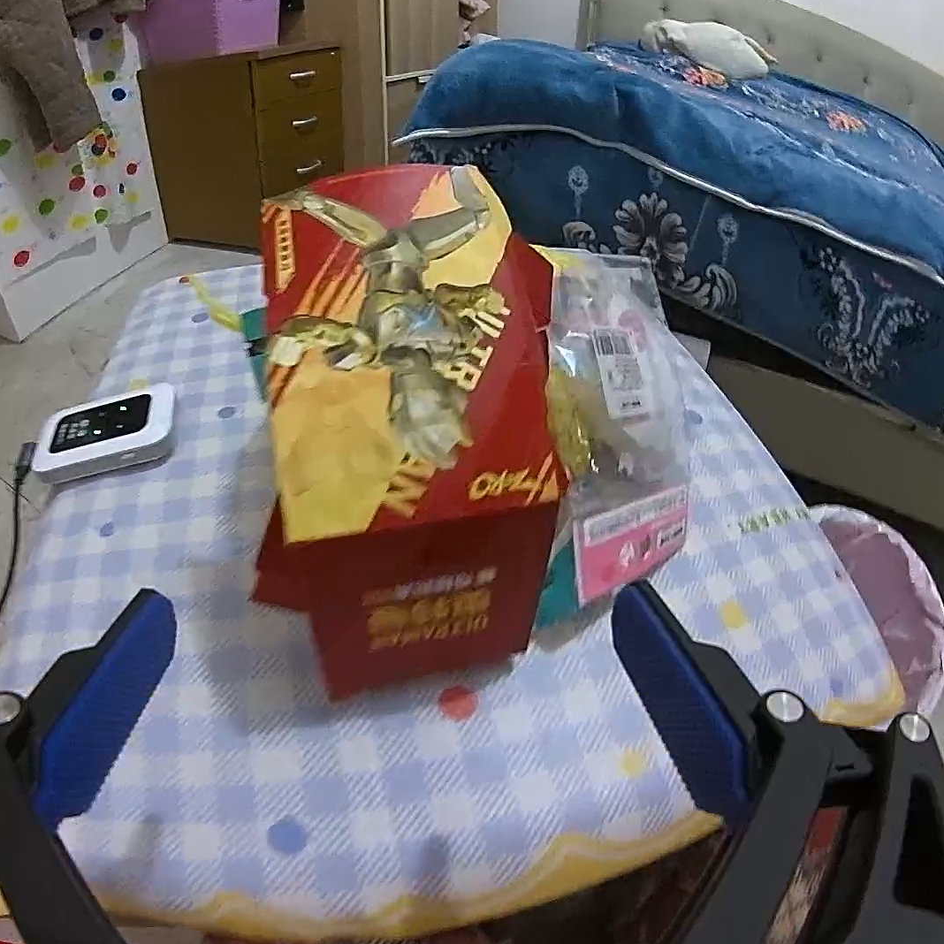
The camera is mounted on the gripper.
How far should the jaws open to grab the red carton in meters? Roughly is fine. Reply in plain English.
0.08 metres or so.
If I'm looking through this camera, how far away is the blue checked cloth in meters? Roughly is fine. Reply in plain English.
Somewhere near 0.17 metres.
